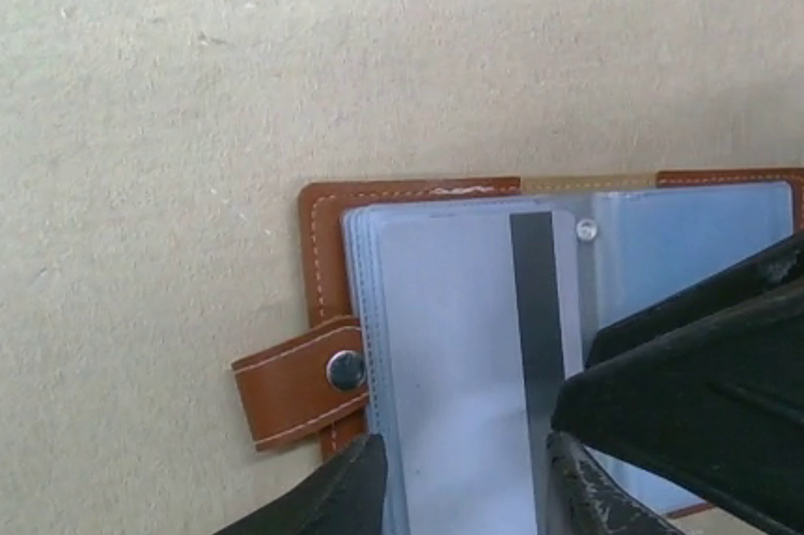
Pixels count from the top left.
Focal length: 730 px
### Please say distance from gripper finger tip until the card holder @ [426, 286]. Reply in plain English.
The gap from the gripper tips to the card holder @ [426, 286] is around 4.7 centimeters.

